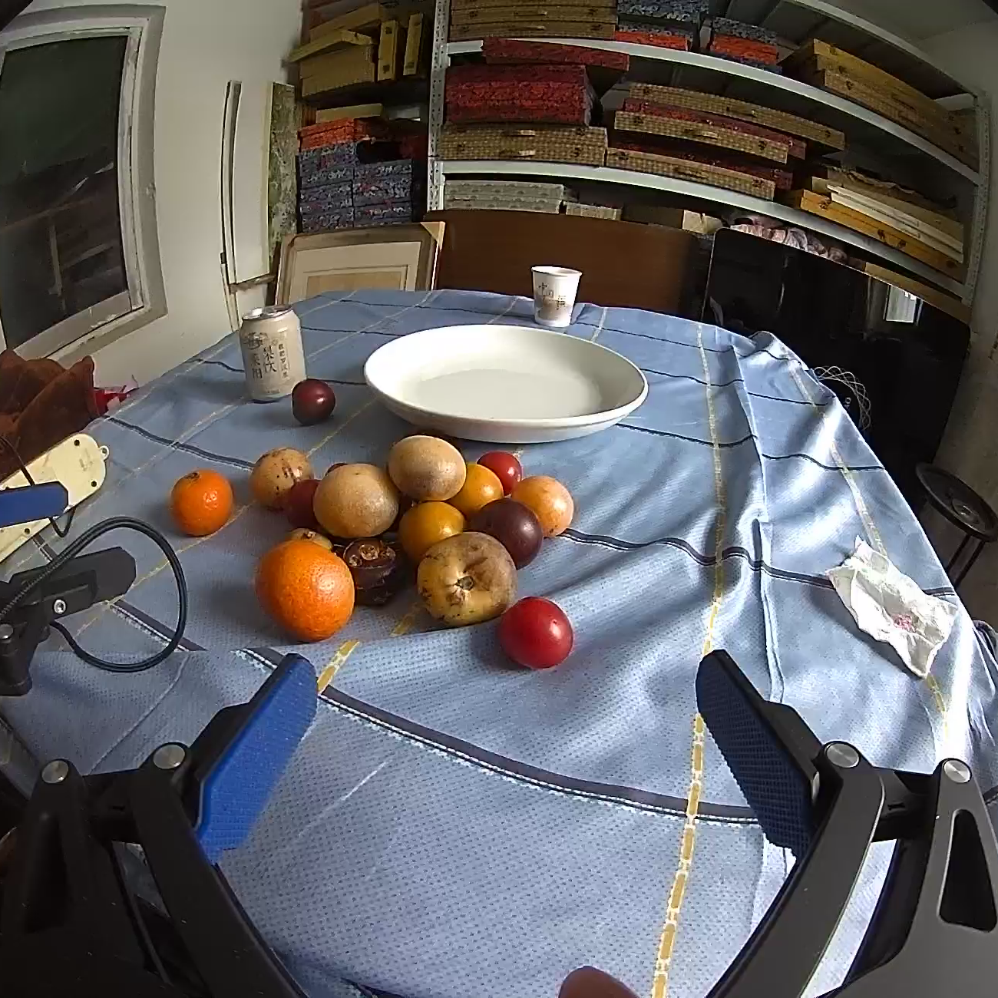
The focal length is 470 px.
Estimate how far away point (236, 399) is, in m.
0.432
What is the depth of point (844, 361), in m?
1.128
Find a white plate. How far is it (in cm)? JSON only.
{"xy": [474, 382], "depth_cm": 45.2}
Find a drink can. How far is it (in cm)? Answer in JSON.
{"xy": [273, 358], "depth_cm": 40.0}
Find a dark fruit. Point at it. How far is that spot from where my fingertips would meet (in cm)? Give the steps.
Where the fingertips would meet: pixel (513, 654), depth ≈ 12.9 cm
Dark fruit: pixel (507, 521), depth ≈ 24.5 cm
Forward = object depth - fingertip depth = 24.5 - 12.9 = 11.6 cm
Right of the fingertips ≈ -0.2 cm
Down from the fingertips ≈ -3.8 cm
Straight-line distance = sqrt(forward^2 + right^2 + down^2) = sqrt(11.6^2 + (-0.2)^2 + (-3.8)^2) = 12.2 cm
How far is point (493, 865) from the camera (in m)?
0.128
